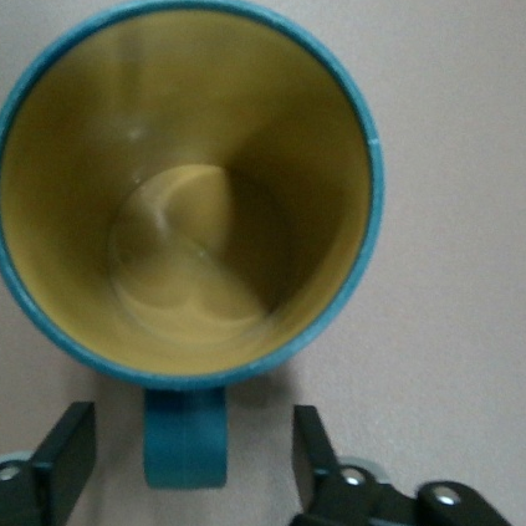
Q1. If a robot cleared objects in order of distance from the camera, farthest first, would the cup be cleared before the handle? Return JSON.
A1. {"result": "yes"}

Q2. Is the cup more or less of a hazard to an arm working on the left side of the view than to one on the right? Return JSON.
A2. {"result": "more"}

Q3. Judging sizes from this photo as if everything were the same distance away, would you underestimate or overestimate the size of the cup relative to the handle? Return JSON.
A3. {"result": "underestimate"}

Q4. Would a gripper entering from the left border of the photo reach the cup sooner than one entering from the right border? Return JSON.
A4. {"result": "yes"}

Q5. Suppose the wrist-camera picture is spun 180 degrees. Of the cup or the handle, which ends up closer to the image's top? Return JSON.
A5. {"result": "the handle"}

